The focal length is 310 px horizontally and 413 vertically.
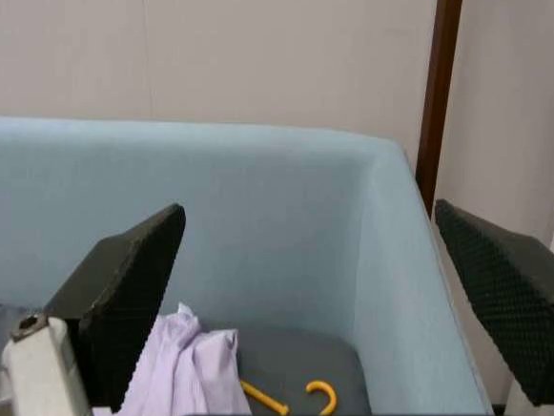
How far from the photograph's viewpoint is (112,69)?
868 mm

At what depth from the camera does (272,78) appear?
0.83m

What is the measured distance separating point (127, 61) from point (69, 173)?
27.2cm

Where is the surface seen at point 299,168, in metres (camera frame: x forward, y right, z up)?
(0.750, 0.055, 0.071)

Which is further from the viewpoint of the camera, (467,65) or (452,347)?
(467,65)

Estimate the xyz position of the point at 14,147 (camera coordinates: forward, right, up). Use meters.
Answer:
(0.814, -0.684, 0.118)

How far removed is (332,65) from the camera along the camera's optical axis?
811mm

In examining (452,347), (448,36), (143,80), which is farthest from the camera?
(143,80)

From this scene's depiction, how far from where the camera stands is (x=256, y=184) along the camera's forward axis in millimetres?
769

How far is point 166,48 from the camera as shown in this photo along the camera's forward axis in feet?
2.76

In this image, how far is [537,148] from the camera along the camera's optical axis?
81.8cm

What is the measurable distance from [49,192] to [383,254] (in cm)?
85.4

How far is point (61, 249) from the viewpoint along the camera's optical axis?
85.7 centimetres

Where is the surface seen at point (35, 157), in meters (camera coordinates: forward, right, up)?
(0.816, -0.632, 0.098)

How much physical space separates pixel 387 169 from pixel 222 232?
0.42 m

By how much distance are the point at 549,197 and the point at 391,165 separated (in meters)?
0.53

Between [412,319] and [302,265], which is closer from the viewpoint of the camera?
[412,319]

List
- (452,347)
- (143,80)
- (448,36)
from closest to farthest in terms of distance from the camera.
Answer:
(452,347) → (448,36) → (143,80)

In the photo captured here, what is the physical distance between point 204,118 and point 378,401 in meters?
0.68

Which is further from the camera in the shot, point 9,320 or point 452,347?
point 9,320

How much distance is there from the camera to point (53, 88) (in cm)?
89.6

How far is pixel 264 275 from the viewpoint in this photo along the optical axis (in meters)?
0.81

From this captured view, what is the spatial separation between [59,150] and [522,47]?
3.926 feet
